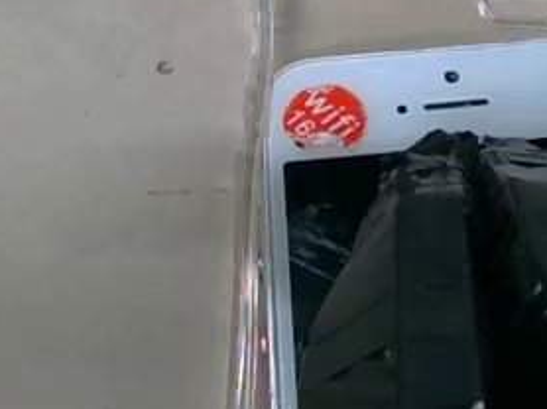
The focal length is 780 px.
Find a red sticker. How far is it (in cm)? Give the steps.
Position in the image: (323, 115)
Opposite edges: (286, 113), (364, 117)
Size in the image = sqrt((364 - 286)^2 + (117 - 113)^2) = 78 px
Real size ≈ 1.1 cm
Depth = focal length * real size / size in the image = 780 * 1.1 / 78 = 11.0 cm
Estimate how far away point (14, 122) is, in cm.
10.9
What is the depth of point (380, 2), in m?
0.128
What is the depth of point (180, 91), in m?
0.115
